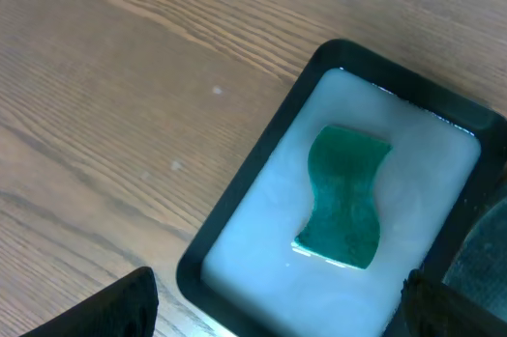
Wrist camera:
If the green sponge were dragged vertically to the bottom of the photo, would the bottom-right quarter contain it?
Answer: yes
If a hand at the photo's centre reaches for the small rectangular black tray seen at x=341, y=53, does it go right or left?
Answer: right
Suppose the green sponge stays put and the gripper edges right from the camera's view. Does the gap between them shrink?
Answer: yes
